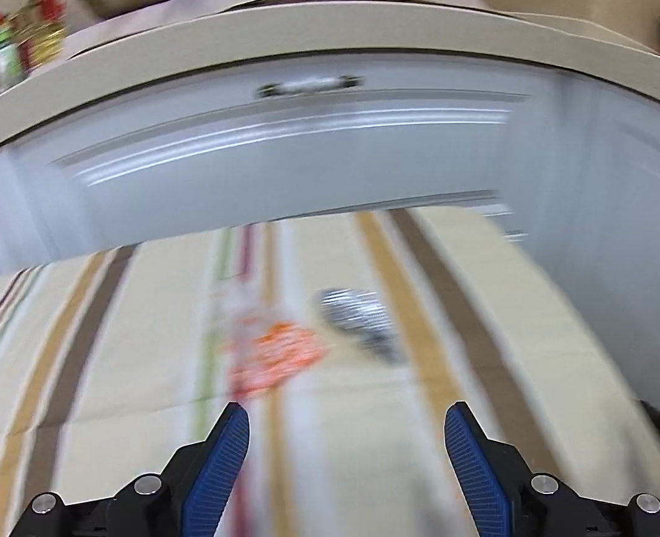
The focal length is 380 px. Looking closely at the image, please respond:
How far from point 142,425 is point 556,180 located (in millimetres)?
680

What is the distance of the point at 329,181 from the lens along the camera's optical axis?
0.500 metres

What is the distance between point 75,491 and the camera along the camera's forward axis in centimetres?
15.1

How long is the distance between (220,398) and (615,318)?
0.590m

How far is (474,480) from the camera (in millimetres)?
82

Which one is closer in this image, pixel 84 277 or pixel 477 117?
pixel 84 277

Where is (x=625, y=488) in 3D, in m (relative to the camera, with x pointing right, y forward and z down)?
(0.154, 0.127, 0.109)

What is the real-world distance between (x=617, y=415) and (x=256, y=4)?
53.6 cm

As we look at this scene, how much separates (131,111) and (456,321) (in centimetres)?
41.1

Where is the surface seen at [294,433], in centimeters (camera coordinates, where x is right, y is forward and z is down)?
(-1.9, 18.3, 8.4)

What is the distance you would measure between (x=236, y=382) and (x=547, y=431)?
0.180 meters

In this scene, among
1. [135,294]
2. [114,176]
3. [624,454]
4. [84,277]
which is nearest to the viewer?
[624,454]

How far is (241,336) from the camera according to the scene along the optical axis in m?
0.246

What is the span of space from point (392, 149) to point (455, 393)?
38.0 cm

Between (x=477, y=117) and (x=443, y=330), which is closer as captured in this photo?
(x=443, y=330)

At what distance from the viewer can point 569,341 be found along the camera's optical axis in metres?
0.218

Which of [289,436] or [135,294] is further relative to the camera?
[135,294]

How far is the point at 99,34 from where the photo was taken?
1.390ft

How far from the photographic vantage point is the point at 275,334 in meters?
0.235

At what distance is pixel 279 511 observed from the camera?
148mm

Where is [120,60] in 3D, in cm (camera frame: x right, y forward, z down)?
(-23.0, 32.7, -23.6)

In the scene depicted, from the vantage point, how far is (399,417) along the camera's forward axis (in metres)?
0.186

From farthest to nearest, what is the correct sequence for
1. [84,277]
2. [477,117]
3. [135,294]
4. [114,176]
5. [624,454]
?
[477,117] → [114,176] → [84,277] → [135,294] → [624,454]
